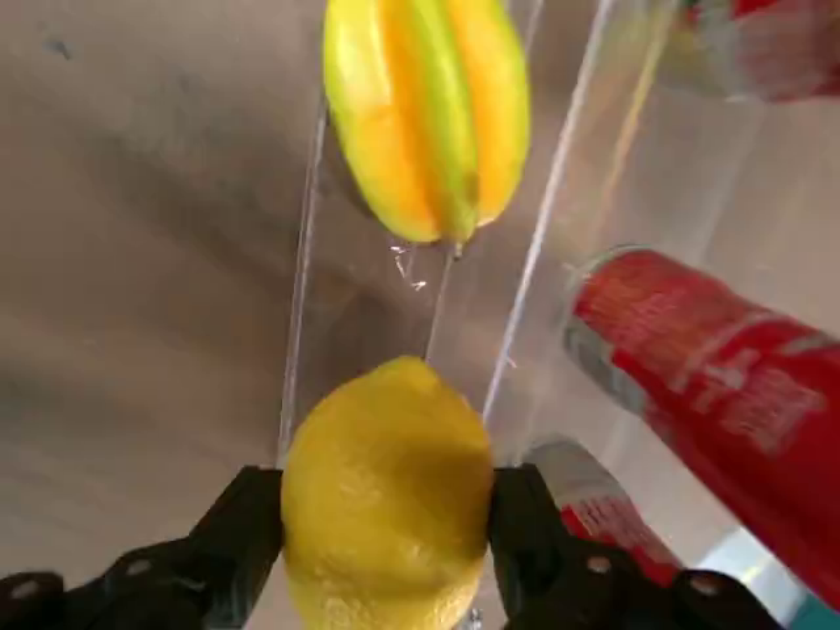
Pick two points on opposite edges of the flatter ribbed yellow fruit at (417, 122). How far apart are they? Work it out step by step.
Actual span: about 7.1 cm
Opposite edges: (335, 122), (529, 122)
Span in pixels = 529 - 335 = 194 px
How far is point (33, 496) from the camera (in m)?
0.249
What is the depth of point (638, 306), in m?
0.161
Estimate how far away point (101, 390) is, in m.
0.236
